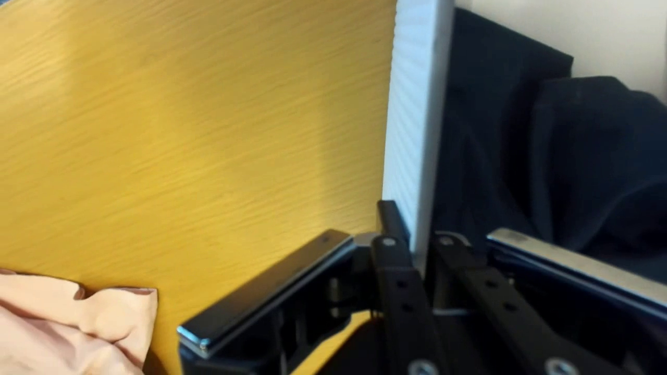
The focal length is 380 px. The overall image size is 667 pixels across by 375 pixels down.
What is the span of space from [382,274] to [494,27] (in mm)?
204

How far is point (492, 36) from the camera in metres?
0.242

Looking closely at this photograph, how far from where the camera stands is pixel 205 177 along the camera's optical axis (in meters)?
0.302

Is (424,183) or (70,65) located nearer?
(424,183)

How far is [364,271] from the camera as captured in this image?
12.6 cm

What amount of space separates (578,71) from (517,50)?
0.149ft

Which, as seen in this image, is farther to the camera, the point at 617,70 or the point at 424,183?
the point at 617,70

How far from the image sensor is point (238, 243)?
326 mm

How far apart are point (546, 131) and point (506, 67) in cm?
5.1

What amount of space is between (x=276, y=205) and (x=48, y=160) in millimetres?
186

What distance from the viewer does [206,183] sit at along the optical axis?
0.304 m

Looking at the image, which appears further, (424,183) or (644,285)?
(424,183)

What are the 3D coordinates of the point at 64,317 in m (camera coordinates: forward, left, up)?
(0.368, 0.258, -0.124)

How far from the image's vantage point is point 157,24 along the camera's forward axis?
0.256 metres

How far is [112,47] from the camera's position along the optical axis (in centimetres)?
26.5

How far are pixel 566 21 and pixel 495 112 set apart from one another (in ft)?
0.218

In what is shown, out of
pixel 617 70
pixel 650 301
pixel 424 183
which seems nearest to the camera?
pixel 650 301

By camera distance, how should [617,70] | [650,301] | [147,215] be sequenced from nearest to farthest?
[650,301] → [617,70] → [147,215]

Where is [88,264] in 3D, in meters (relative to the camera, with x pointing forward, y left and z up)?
(0.347, 0.222, -0.069)

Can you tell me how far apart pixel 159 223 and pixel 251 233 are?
7.9 cm

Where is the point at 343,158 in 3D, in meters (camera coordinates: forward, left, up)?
(0.286, -0.007, 0.023)

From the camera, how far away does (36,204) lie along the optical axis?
0.324m

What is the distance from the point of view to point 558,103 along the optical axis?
24.8cm
